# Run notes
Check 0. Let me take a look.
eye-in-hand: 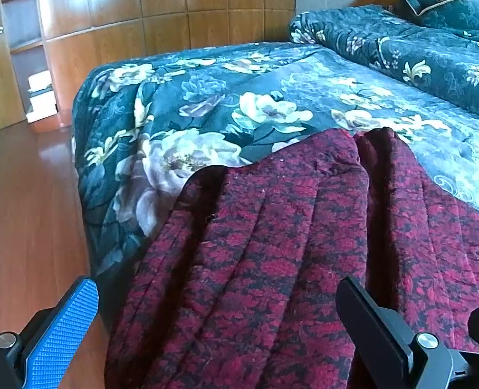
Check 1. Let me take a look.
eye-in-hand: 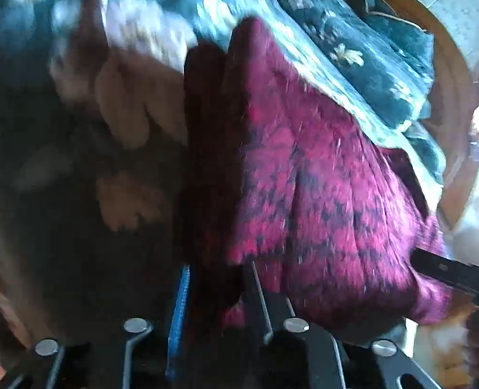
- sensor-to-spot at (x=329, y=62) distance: 105.3 centimeters.
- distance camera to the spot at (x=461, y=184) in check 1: 146.1 centimeters.
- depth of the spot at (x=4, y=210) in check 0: 114.4 centimeters.
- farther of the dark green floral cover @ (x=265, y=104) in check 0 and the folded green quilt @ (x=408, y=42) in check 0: The folded green quilt.
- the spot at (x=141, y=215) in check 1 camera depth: 17.3 centimeters.
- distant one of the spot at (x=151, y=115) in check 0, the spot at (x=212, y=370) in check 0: The spot at (x=151, y=115) in check 0.
